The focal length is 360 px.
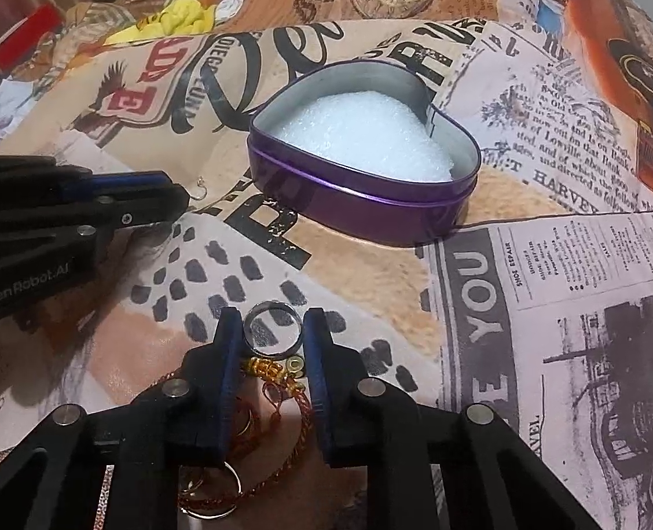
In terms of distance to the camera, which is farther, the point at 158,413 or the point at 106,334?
the point at 106,334

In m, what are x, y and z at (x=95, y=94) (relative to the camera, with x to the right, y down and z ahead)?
(-0.198, -0.148, 0.238)

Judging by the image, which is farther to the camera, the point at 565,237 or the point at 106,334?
the point at 565,237

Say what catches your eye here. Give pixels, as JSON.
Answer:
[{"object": "silver ring", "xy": [272, 327]}]

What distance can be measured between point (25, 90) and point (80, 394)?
78.9 cm

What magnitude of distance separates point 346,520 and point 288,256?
102 millimetres

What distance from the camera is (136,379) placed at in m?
0.109

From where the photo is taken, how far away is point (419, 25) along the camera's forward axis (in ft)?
0.777

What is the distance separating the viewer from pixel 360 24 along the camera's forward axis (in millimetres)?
273

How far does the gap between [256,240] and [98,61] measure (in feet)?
0.914

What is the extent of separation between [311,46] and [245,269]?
21.4cm

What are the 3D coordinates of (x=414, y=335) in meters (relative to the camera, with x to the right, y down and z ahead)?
(0.034, 0.027, 0.132)

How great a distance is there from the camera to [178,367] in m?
0.115

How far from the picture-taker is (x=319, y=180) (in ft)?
0.451

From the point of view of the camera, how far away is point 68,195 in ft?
0.420

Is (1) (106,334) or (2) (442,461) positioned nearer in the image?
(2) (442,461)

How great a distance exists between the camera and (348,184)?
13.4 centimetres

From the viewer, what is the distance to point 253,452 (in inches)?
3.86
